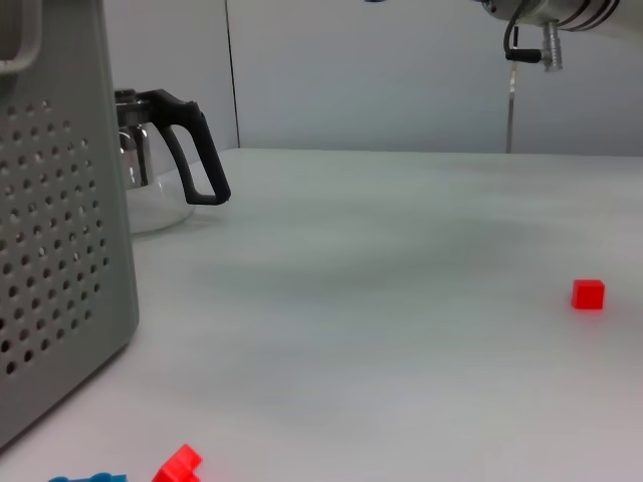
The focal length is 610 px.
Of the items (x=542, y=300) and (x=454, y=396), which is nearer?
(x=454, y=396)

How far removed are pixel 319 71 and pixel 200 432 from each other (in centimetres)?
68.5

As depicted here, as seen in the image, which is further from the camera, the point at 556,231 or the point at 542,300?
the point at 556,231

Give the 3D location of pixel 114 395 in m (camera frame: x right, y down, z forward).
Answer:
(-0.101, 0.076, 0.310)

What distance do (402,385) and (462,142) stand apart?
61.5 cm

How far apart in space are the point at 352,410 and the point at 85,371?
0.441 ft

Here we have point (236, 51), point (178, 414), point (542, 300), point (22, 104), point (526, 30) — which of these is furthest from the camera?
point (236, 51)

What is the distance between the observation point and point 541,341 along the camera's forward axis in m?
0.338

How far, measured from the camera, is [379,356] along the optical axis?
331mm

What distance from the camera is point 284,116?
2.988 feet

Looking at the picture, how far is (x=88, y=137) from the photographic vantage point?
29.8 centimetres

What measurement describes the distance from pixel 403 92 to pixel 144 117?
44.5cm

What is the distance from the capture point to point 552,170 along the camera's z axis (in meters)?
0.690

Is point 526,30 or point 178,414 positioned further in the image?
point 526,30

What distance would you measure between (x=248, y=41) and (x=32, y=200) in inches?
26.86

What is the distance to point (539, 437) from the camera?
0.865 feet

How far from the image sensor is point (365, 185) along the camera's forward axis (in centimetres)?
67.6

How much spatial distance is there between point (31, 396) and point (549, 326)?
0.893 ft

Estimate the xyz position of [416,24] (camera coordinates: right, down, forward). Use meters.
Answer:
(0.135, -0.295, 0.821)

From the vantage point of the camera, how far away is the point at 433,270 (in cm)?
44.0

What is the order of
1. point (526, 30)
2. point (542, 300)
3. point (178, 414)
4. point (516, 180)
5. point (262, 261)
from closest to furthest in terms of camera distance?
point (178, 414)
point (542, 300)
point (262, 261)
point (516, 180)
point (526, 30)

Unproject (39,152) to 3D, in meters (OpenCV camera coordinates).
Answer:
(-0.120, -0.041, 0.269)

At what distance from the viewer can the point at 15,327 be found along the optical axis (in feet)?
0.857
